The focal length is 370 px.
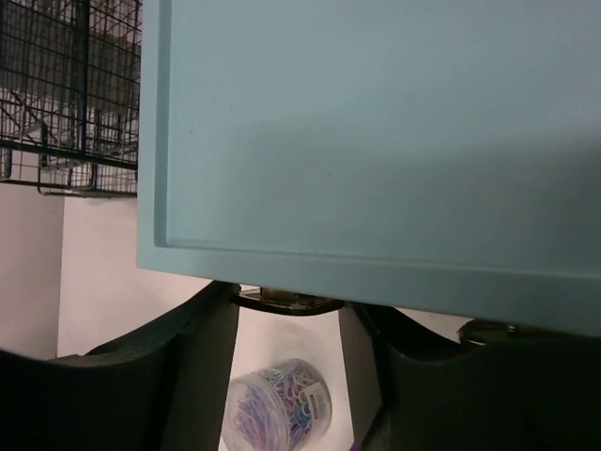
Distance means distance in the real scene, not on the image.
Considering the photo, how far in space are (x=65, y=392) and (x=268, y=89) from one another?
7.2cm

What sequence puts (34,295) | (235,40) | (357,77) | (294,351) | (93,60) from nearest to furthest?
(357,77) → (235,40) → (294,351) → (93,60) → (34,295)

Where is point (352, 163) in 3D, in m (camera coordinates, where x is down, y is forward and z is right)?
(-0.012, 0.072, 0.010)

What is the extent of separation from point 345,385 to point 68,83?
43.3 cm

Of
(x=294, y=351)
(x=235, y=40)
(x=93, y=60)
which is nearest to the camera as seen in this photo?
(x=235, y=40)

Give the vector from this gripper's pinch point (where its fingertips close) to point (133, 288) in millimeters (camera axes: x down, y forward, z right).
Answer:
(57, 316, -207)

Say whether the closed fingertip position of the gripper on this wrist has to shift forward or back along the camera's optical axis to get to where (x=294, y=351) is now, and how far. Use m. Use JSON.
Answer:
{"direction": "forward", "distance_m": 0.132}

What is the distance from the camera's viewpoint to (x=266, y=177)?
89 mm

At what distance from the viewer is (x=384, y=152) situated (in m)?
0.068

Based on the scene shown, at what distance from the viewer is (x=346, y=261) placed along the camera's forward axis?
7.3 cm

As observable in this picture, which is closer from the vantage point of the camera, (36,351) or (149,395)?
(149,395)

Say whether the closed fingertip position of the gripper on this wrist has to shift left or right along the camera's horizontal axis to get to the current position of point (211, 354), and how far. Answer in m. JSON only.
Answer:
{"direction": "left", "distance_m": 0.020}

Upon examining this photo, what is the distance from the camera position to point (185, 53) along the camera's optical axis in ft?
0.375

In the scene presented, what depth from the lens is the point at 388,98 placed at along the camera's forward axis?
6.7 centimetres

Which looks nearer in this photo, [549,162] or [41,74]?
[549,162]

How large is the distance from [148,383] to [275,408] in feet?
0.619

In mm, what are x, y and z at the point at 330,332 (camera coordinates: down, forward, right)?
(72, 258, 19)

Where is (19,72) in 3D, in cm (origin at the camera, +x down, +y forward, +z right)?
(-16.1, 38.0, -29.3)

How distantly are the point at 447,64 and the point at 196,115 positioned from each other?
2.93 inches

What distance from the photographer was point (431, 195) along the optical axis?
2.42 inches

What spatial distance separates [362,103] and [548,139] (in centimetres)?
3.2

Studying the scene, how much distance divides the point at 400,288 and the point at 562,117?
0.115 feet

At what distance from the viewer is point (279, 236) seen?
86mm

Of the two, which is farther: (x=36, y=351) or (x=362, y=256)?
(x=36, y=351)

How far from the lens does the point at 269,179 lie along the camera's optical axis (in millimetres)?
88

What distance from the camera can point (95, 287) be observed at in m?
0.553

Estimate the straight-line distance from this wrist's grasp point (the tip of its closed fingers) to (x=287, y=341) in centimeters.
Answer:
15.3
